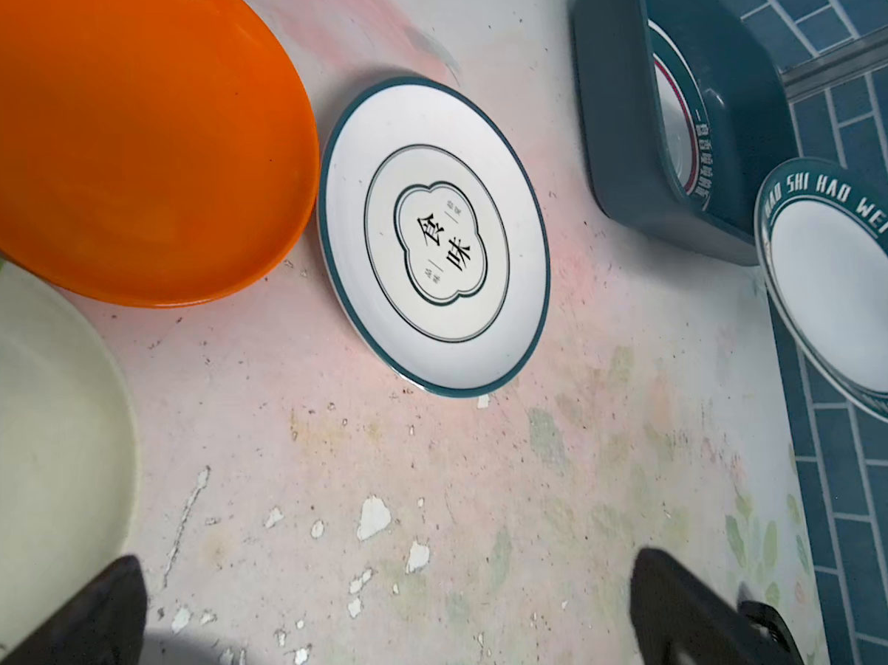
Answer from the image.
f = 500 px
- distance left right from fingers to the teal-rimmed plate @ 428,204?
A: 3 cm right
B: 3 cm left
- A
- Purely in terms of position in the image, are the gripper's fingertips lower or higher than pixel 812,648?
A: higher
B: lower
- A
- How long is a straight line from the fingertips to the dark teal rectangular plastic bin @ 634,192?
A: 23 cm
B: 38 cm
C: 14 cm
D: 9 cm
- B
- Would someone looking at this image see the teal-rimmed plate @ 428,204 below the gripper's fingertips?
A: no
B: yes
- A
